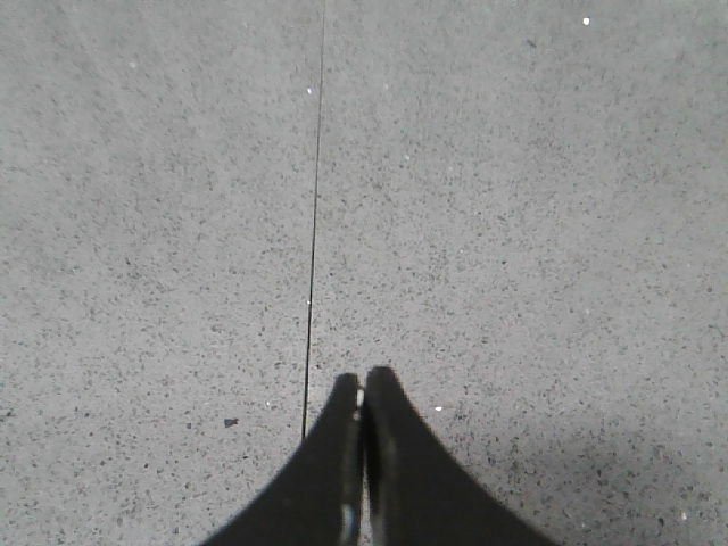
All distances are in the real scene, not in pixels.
[INFO] distance between the point at column 352, row 232 and the point at column 308, row 360: 9 centimeters.
[INFO] lens-to-point at column 352, row 232 distance: 37 centimeters.
[INFO] z offset the point at column 427, row 117 from the point at column 221, row 504: 13 centimeters.
